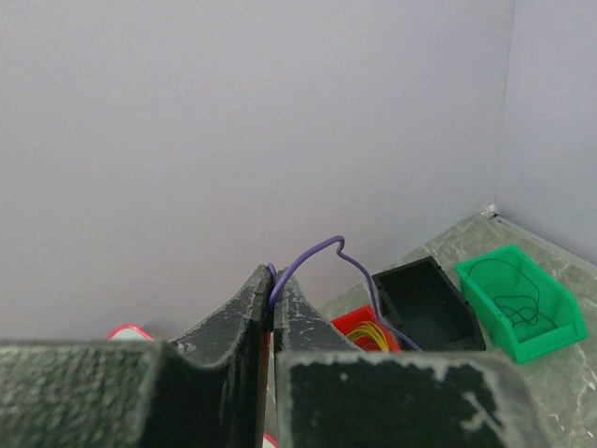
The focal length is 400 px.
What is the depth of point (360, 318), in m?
0.682
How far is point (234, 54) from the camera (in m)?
0.519
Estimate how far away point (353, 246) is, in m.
0.785
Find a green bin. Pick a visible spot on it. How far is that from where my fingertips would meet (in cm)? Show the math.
Where the fingertips would meet: at (275, 274), depth ≈ 14.9 cm
Green bin: at (524, 305), depth ≈ 69.8 cm
Forward = object depth - fingertip depth = 69.8 - 14.9 = 54.9 cm
Right of the fingertips ≈ 41.3 cm
Down from the fingertips ≈ 12.1 cm
Straight-line distance = √(forward² + right² + down²) = √(54.9² + 41.3² + 12.1²) = 69.8 cm
